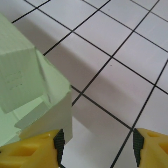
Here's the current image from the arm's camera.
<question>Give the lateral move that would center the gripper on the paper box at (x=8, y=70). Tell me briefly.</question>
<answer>Just about 0.065 m to the left.</answer>
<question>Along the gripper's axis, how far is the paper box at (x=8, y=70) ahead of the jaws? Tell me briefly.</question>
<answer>Looks like 0.026 m.</answer>
